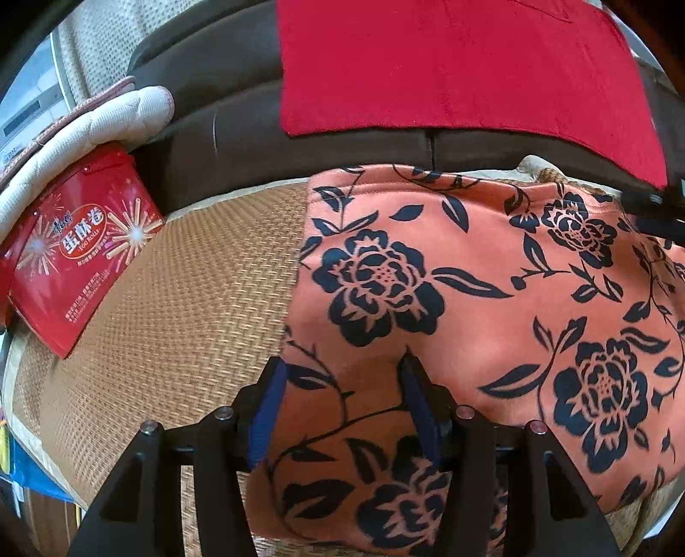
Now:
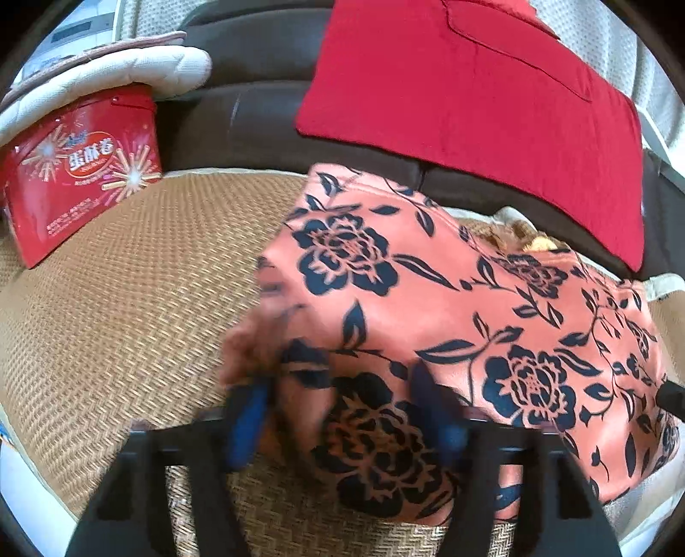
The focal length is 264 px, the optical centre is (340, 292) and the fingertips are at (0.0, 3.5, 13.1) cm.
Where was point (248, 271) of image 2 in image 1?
[281, 320]
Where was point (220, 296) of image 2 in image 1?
[260, 359]
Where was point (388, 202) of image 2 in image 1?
[408, 200]
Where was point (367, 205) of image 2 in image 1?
[385, 212]
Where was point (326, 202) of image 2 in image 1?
[338, 220]
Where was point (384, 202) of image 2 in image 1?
[403, 201]
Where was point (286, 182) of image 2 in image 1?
[291, 194]
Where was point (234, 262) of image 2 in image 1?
[263, 314]
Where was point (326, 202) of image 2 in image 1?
[338, 221]
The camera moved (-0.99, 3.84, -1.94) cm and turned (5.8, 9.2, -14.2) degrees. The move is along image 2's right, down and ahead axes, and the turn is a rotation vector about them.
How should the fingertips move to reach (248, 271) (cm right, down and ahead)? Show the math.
Match in image 1: (281, 320)
Lens distortion: small
Corrected for the turn = (281, 320) rotated by (-5.8, -9.2, 14.2) degrees = (225, 327)
Shift in y = 327 − 271 = 56 px
Pixels from centre = 327 − 292 = 35 px
Depth = (focal length × move down − pixels from centre × move ahead) ÷ shift = (264 × 3.84 − 35 × (-1.94)) ÷ 56 = (1013.76 − (-67.9)) ÷ 56 = 1081.66 ÷ 56 = 19.3 cm
Right of the camera ≈ -7.1 cm
Down from the camera ≈ -1.6 cm
From the fingertips = (right, down, depth) − fingertips = (-7.1, -1.6, 19.3) − (0.0, 3.5, 13.1) = (-7.1, -5.1, 6.2) cm
Between the fingers? no
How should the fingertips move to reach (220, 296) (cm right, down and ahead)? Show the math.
Match in image 1: (260, 359)
Lens distortion: small
Corrected for the turn = (260, 359) rotated by (-5.8, -9.2, 14.2) degrees = (189, 364)
Shift in y = 364 − 296 = 68 px
Pixels from centre = 364 − 292 = 72 px
Depth = (focal length × move down − pixels from centre × move ahead) ÷ shift = (264 × 3.84 − 72 × (-1.94)) ÷ 68 = (1013.76 − (-139.68)) ÷ 68 = 1153.44 ÷ 68 = 17.0 cm
Right of the camera ≈ -8.3 cm
Down from the camera ≈ 0.3 cm
From the fingertips = (right, down, depth) − fingertips = (-8.3, 0.3, 17.0) − (0.0, 3.5, 13.1) = (-8.3, -3.2, 3.9) cm
Between the fingers? no
